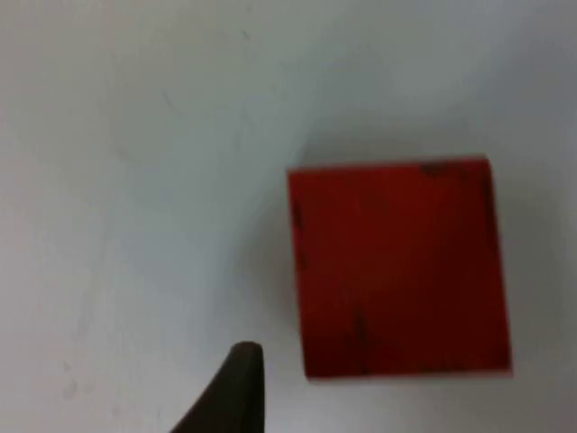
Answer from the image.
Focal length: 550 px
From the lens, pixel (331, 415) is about 0.163 m away.
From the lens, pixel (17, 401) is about 0.167 m away.
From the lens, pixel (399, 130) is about 0.172 m away.
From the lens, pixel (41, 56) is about 0.176 m away.
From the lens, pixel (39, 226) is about 0.172 m away.
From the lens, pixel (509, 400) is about 0.163 m away.
